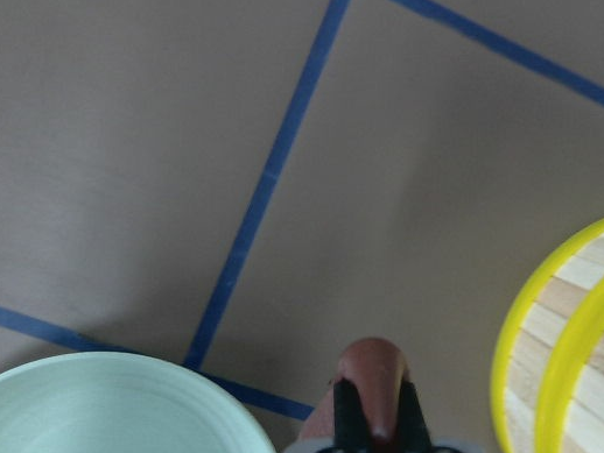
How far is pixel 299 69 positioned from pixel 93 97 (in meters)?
0.107

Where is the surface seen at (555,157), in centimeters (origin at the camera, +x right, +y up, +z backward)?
(15.2, 4.1, -31.4)

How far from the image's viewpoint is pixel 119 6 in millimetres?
279

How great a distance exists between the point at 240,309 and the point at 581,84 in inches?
9.39

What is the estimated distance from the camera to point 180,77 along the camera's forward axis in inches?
11.29

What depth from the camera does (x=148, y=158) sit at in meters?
0.291

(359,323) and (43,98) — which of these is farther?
(359,323)

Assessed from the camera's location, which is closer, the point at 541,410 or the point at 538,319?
the point at 541,410

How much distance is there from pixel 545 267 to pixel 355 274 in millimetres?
117

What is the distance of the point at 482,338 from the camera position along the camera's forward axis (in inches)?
12.85

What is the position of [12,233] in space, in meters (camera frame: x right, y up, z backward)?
(-0.151, -0.004, -0.290)

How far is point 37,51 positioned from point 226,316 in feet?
0.552

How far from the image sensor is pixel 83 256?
0.295 meters

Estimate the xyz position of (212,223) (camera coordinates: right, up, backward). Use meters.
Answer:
(-0.049, 0.002, -0.299)

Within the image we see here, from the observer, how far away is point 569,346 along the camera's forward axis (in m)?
0.266

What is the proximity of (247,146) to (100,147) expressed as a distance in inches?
2.99

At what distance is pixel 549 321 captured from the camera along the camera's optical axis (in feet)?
0.953

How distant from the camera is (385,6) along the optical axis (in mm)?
291

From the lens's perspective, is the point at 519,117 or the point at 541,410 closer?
the point at 541,410

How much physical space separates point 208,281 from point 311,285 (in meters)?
0.058

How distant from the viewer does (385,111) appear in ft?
0.983
